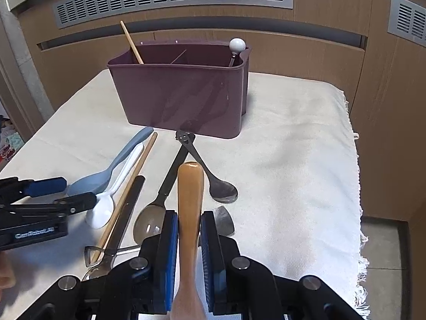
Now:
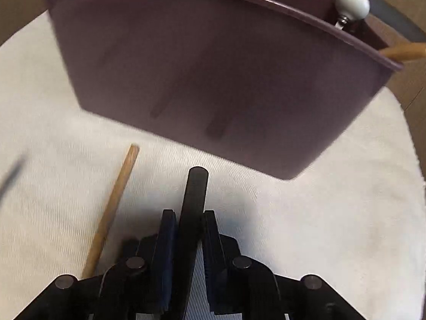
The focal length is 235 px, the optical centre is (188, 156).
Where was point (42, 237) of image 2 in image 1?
[112, 170]
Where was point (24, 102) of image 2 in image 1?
[98, 124]
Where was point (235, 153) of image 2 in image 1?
[199, 128]
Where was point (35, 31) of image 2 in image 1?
[93, 89]
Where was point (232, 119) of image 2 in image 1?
[190, 110]
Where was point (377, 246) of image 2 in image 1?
[289, 162]
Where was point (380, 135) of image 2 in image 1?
[306, 111]
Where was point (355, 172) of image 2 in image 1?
[277, 131]
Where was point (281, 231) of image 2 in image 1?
[222, 157]
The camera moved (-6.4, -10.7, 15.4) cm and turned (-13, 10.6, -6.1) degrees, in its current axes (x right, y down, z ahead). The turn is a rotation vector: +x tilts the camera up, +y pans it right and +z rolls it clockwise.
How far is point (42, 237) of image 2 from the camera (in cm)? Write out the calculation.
Match in image 1: (112, 170)
Lens distortion: too large to triangulate
Depth ~ 11.2 cm
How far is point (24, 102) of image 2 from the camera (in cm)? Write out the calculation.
Match in image 1: (98, 124)
Lens distortion: too large to triangulate
Depth ~ 16.5 cm
